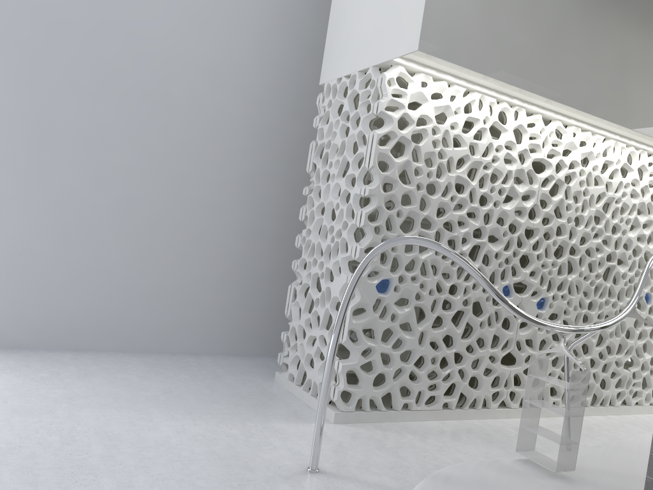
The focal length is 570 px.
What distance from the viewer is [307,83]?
6911 mm

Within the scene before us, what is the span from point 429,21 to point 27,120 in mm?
3918

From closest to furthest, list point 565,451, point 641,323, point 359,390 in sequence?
1. point 565,451
2. point 359,390
3. point 641,323

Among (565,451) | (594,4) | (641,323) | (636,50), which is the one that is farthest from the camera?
(641,323)

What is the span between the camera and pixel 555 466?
3975mm

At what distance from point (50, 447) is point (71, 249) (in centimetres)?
272

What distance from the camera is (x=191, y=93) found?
20.5ft

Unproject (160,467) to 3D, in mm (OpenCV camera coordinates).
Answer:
(-1025, 1371, 3490)

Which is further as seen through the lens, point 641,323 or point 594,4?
point 641,323

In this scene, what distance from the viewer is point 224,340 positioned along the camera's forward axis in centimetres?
667

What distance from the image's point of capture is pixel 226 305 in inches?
262

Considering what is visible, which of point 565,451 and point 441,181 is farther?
point 441,181

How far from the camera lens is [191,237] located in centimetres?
638

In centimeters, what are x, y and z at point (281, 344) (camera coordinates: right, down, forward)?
(-56, 123, 703)

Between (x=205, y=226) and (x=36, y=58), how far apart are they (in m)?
2.36

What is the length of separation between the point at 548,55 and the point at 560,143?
1.10 m

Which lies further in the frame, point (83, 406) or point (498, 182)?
point (498, 182)

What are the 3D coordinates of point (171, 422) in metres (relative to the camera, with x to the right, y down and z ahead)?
(-1.17, 1.34, 4.27)

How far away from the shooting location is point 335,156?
5368mm

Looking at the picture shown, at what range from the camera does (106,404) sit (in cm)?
446

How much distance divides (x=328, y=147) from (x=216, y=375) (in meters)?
2.57

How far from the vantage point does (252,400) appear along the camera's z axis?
5104 millimetres

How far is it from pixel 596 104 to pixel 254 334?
4468 millimetres
